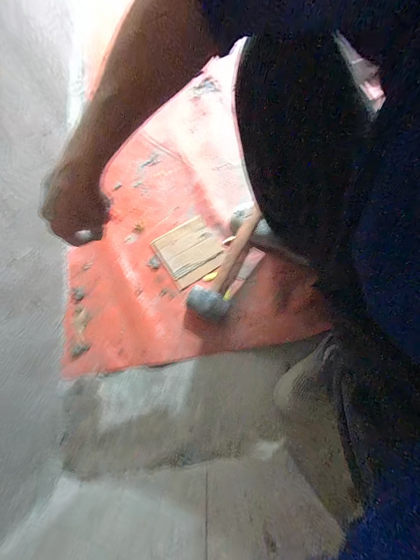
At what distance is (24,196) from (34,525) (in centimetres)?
57.2

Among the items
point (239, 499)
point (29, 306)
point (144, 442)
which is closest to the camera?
point (239, 499)

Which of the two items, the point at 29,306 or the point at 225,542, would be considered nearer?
the point at 225,542

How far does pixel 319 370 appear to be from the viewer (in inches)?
20.17

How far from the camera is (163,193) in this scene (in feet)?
2.210

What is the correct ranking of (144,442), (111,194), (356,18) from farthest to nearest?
1. (111,194)
2. (144,442)
3. (356,18)

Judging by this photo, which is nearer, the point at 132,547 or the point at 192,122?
the point at 132,547

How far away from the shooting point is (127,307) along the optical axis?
0.601 m

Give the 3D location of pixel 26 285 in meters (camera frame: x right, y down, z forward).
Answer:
(-0.356, 0.011, 0.463)

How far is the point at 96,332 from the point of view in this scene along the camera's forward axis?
571 millimetres

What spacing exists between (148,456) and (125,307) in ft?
1.083

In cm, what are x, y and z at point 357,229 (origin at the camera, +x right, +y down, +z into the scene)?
(25.8, -8.9, 41.8)

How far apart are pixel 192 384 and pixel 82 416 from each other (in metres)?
0.247

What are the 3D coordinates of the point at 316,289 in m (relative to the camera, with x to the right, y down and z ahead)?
(0.254, 0.022, 0.567)

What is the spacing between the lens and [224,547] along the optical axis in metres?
0.299

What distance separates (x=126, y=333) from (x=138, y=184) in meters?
0.412

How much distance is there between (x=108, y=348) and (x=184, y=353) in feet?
0.584

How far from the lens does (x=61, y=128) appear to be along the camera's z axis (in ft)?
2.205

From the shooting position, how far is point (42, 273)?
1.688 ft

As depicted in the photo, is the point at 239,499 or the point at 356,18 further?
the point at 239,499

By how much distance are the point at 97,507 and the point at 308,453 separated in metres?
0.402

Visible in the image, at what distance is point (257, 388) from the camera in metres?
0.558

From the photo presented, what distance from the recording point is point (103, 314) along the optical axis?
591 millimetres
